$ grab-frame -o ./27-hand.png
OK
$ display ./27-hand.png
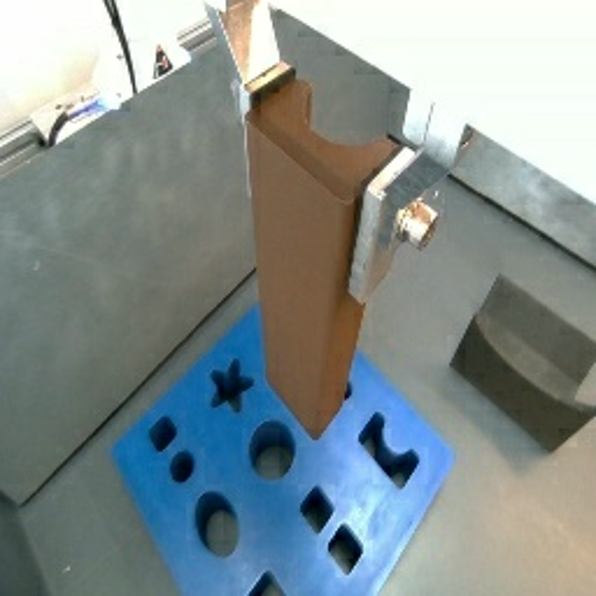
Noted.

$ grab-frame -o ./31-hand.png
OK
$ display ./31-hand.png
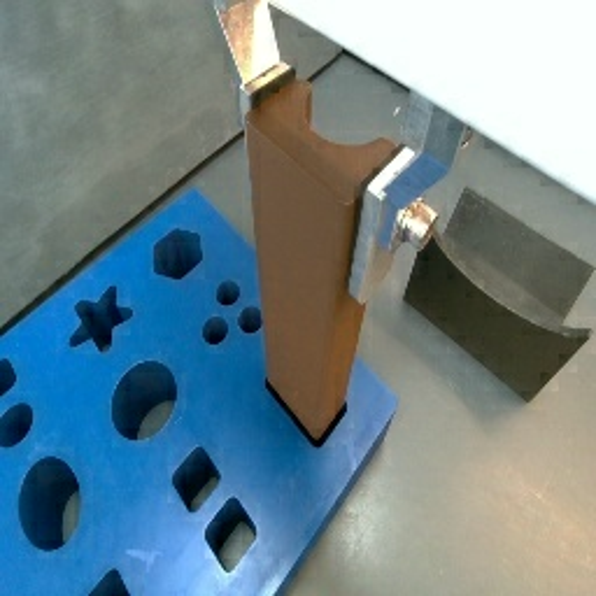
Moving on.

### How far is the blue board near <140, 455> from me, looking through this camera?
Roughly 22.4 cm.

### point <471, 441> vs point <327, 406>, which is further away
Point <471, 441>.

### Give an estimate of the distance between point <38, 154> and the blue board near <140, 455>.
Roughly 23.8 cm.

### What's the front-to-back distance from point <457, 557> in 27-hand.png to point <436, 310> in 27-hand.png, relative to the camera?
Roughly 13.1 cm.

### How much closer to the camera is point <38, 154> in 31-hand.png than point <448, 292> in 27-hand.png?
15.6 cm.

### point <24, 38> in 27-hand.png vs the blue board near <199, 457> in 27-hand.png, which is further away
Point <24, 38> in 27-hand.png.

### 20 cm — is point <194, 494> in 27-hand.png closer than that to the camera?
Nope.

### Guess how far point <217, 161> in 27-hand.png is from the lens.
Roughly 42.5 cm.

